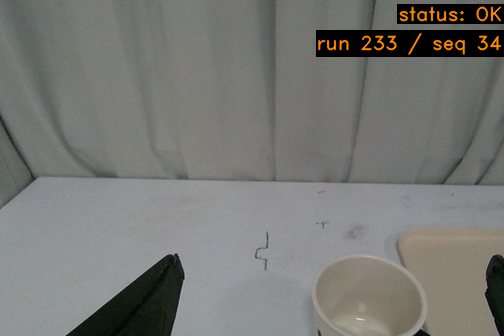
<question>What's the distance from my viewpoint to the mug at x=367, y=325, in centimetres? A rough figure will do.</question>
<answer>38 centimeters.</answer>
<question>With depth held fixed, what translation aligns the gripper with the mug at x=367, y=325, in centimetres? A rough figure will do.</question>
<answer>Right: 7 centimeters and down: 25 centimeters.</answer>
